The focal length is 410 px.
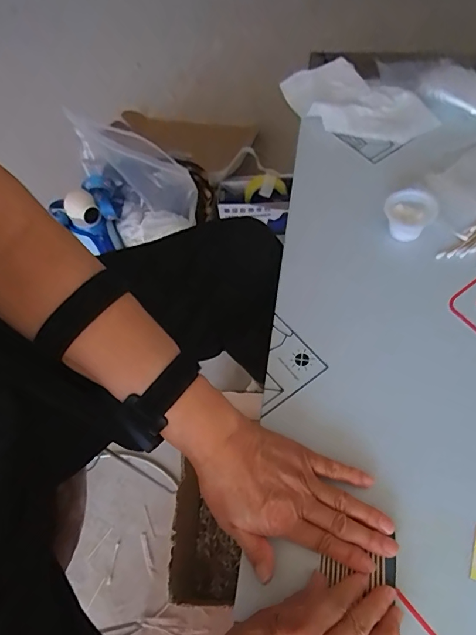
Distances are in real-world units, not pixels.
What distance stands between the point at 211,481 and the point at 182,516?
361 millimetres

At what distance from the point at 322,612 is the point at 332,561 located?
60 mm

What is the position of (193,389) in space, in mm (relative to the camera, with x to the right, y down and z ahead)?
(-33, 59, 312)

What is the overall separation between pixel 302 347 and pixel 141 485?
0.529m

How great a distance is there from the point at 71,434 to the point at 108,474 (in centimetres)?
46.4

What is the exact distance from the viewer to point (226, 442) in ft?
1.019

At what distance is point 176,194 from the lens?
905mm

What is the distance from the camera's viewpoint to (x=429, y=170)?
0.509 m

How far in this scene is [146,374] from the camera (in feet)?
0.984

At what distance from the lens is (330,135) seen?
0.576 metres

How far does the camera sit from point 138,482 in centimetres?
77.0

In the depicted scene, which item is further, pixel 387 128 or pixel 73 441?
pixel 387 128

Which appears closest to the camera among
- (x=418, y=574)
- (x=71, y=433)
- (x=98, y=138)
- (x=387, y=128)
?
(x=418, y=574)

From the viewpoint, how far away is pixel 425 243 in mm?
456

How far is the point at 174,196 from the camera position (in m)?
0.910

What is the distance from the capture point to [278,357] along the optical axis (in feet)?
1.342

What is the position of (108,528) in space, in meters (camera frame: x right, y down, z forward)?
(-0.253, 0.418, 0.751)

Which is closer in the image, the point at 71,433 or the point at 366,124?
the point at 71,433

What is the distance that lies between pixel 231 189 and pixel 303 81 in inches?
17.94

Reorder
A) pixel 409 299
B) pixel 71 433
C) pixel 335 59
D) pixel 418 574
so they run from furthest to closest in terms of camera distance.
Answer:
pixel 335 59 → pixel 409 299 → pixel 71 433 → pixel 418 574

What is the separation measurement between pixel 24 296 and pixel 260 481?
0.692 ft

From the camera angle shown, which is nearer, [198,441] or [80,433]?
[198,441]

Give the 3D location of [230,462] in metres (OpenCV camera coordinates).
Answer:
(-0.006, 0.116, 0.306)
